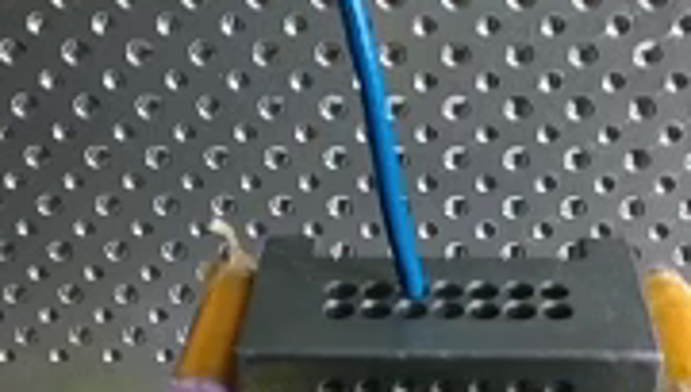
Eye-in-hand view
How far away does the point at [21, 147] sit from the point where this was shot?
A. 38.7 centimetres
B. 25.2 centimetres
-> A.
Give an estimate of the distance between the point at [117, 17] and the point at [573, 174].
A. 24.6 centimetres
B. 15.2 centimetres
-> B.
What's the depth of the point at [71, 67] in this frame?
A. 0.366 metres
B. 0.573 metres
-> A.
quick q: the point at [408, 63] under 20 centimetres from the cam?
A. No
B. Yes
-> A.
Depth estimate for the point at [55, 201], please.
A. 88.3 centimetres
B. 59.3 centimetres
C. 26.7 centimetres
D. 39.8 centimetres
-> D.
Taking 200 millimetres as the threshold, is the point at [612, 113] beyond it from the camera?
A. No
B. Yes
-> B.
